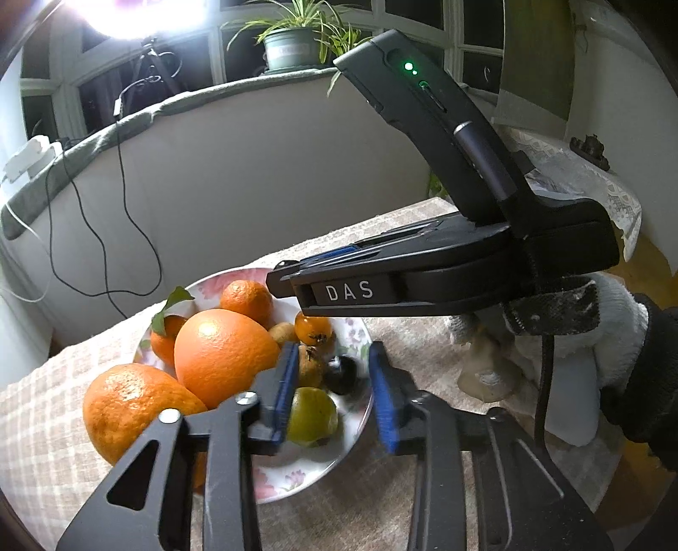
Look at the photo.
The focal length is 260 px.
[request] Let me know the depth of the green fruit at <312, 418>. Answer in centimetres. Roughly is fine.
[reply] ~11 cm
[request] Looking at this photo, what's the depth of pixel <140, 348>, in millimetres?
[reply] ~154 mm
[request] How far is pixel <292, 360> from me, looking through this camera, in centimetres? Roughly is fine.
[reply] ~10 cm
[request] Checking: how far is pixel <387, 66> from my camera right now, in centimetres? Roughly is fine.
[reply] ~6 cm
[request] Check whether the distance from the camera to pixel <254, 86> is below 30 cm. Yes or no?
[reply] no
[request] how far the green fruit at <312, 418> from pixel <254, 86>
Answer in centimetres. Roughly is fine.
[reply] ~51 cm
